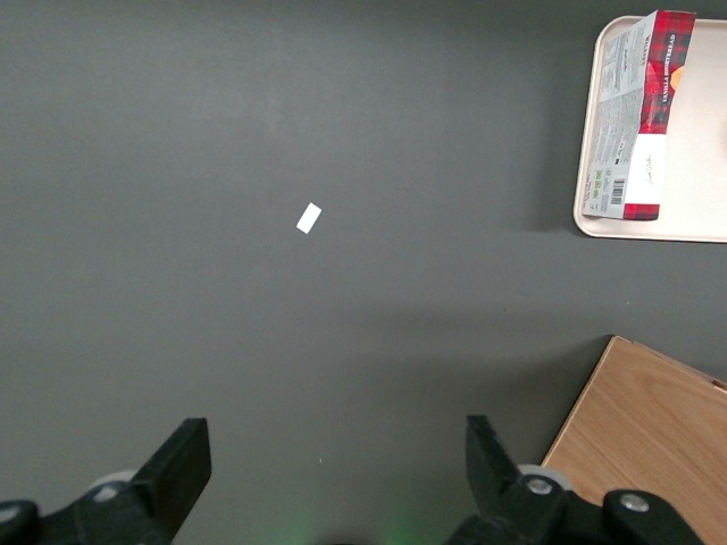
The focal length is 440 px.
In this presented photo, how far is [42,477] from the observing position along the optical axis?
2.120 ft

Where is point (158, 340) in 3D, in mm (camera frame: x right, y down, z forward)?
(-288, 85, 606)

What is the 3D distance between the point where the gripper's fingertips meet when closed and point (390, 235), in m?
0.435

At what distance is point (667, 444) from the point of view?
0.472 metres

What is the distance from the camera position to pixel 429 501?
66.1 centimetres

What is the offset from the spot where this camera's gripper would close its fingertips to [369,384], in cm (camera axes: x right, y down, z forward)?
(1.6, 9.7, 45.9)

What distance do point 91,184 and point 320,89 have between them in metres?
0.320

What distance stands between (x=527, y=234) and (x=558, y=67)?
20.9 cm

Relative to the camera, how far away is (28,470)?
644mm

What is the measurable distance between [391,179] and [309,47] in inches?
7.45

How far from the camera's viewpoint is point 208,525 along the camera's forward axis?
665 mm

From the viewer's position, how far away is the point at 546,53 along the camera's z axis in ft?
1.776

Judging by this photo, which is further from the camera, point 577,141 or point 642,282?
point 642,282

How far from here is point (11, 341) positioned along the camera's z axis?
604 mm

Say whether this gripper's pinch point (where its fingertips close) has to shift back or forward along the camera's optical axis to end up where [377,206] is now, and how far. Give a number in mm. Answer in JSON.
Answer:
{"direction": "forward", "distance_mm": 411}

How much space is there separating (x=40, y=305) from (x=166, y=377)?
0.632 ft

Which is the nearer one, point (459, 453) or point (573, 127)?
point (573, 127)

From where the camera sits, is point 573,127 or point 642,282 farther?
point 642,282

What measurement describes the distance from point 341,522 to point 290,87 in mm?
623

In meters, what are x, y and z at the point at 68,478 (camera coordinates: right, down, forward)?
(-0.440, 0.296, 0.647)

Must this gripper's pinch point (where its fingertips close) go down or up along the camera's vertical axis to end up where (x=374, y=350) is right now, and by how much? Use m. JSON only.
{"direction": "down", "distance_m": 0.047}

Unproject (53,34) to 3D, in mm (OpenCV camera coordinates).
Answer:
(-377, -294, 530)

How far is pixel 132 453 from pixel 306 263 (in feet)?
1.259

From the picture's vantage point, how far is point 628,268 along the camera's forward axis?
595mm

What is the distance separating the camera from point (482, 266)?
591 mm
